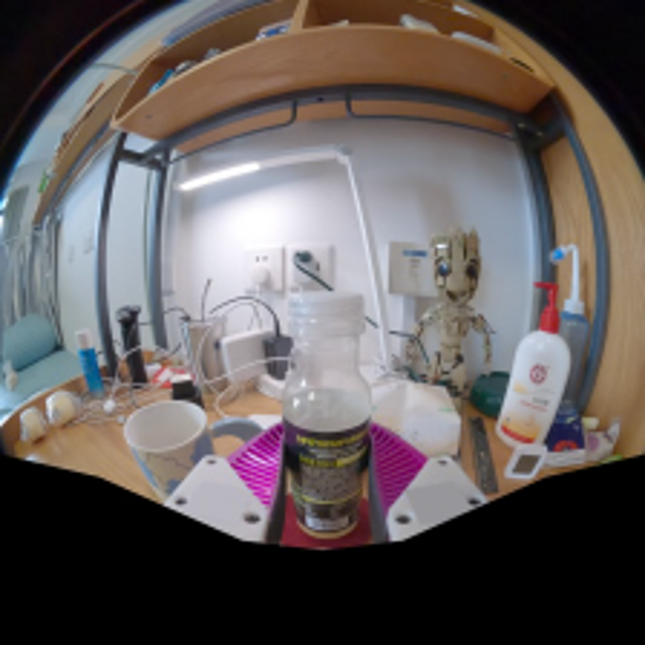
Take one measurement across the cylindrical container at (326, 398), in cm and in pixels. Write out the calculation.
Real size ≈ 3.8 cm
Edge pixels: (283, 414), (370, 414)
Size in pixels = 370 - 283 = 87 px
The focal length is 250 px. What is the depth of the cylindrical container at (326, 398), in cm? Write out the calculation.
Depth = focal length · real size / size in pixels = 250 · 3.8 / 87 = 10.9 cm
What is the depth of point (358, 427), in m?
0.10
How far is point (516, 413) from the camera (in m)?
0.21
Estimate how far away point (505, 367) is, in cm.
41.4
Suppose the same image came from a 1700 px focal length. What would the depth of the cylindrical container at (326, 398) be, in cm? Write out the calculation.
Depth = focal length · real size / size in pixels = 1700 · 3.8 / 87 = 74.3 cm
